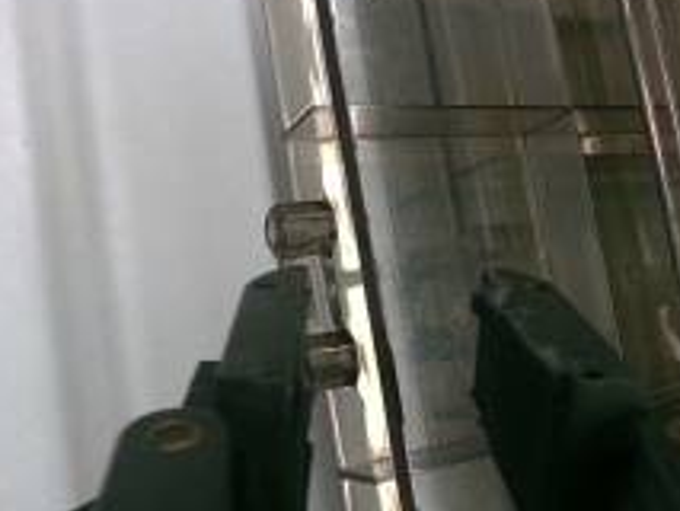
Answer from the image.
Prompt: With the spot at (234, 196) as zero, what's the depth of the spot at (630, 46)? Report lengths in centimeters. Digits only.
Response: -6

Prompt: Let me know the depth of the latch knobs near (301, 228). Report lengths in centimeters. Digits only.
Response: 11

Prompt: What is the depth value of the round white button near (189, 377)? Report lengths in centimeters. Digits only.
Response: not visible

